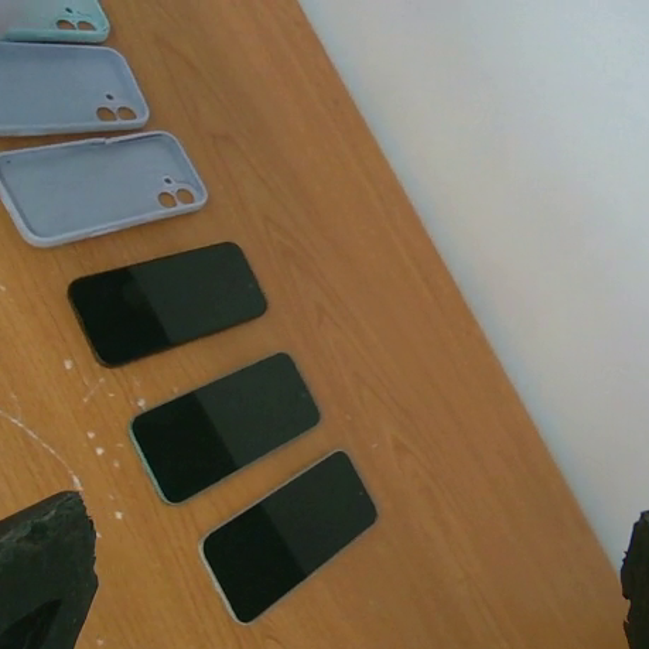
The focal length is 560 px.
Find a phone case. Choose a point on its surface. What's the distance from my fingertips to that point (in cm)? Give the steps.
Where the fingertips would meet: at (364, 525), depth ≈ 9.6 cm
Phone case: at (71, 191), depth ≈ 41.9 cm
Ahead = object depth - fingertip depth = 41.9 - 9.6 = 32.3 cm
Right of the fingertips ≈ -21.8 cm
Down from the fingertips ≈ -14.3 cm
Total distance = sqrt(ahead^2 + right^2 + down^2) = sqrt(32.3^2 + (-21.8)^2 + (-14.3)^2) = 41.5 cm
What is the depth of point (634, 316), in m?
0.53
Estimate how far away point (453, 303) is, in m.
0.63
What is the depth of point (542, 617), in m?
0.55
